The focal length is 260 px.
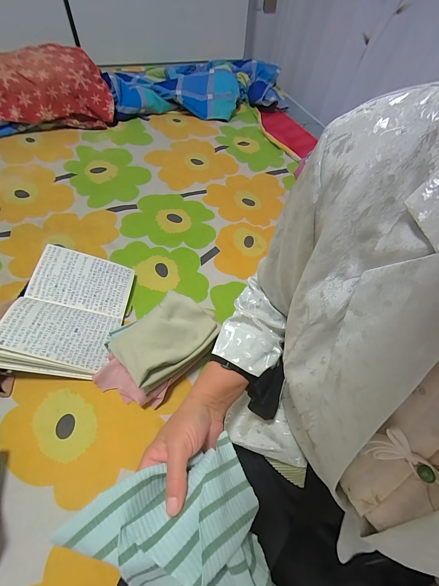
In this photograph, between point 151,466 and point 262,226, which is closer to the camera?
point 151,466

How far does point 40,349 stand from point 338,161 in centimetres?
56.2

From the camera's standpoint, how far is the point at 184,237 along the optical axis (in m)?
0.821

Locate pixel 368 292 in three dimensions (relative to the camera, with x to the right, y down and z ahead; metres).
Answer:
(0.105, 0.000, 0.183)

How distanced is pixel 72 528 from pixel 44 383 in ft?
1.208

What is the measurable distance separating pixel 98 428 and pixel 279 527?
13.89 inches

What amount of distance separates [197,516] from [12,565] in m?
0.386

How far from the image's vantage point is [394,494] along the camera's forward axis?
0.200m

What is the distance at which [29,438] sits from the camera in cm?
47.7

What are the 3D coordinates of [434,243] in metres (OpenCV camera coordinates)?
(0.122, -0.028, 0.146)

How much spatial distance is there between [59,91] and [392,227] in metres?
1.346

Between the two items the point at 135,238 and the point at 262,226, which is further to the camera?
the point at 262,226

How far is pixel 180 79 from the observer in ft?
4.122

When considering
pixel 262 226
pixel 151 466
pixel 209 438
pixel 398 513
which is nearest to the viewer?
pixel 398 513

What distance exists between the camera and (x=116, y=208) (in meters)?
0.850

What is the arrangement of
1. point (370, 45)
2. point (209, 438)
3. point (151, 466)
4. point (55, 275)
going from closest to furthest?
point (151, 466), point (209, 438), point (55, 275), point (370, 45)

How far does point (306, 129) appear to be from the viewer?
1.242 meters

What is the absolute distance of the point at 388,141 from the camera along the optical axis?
0.518ft

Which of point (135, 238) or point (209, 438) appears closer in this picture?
point (209, 438)

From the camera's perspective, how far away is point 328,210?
185 mm

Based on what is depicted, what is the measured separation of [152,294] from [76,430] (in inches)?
13.28

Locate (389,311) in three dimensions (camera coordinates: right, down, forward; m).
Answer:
(0.110, 0.012, 0.168)

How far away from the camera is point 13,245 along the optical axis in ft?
2.371
